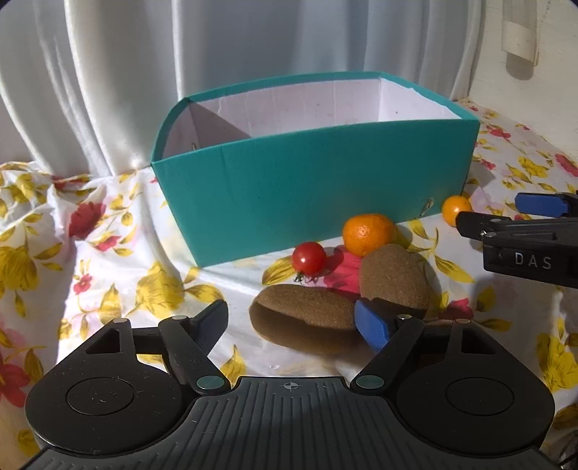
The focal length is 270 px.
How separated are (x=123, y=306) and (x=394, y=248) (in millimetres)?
236

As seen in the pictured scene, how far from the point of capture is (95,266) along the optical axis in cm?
24.5

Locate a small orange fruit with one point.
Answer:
(456,210)

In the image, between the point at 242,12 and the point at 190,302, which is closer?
the point at 190,302

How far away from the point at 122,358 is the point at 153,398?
21mm

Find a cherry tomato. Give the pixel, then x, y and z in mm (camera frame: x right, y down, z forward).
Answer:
(308, 257), at (15, 15, 207)

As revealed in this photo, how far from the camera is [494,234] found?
0.389 feet

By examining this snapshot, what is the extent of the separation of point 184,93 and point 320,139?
28.7 cm

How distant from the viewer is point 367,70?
1.453 feet

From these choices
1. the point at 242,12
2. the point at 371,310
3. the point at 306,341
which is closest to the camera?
the point at 371,310

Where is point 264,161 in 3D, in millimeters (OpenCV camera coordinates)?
(-16, -52, 176)

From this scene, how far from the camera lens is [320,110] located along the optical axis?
358 mm

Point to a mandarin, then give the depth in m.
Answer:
(369,234), 0.202 m

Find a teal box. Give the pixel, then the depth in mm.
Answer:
(307,195), 204 mm

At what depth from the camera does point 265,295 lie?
0.171 metres

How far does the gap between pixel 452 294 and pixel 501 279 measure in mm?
61

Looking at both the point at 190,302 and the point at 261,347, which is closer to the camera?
the point at 261,347

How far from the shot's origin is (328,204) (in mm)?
214

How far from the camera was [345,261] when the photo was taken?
22.6cm

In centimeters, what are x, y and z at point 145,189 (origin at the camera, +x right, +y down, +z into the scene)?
(-21.0, -7.2, 35.0)

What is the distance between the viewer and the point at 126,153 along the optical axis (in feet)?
1.205
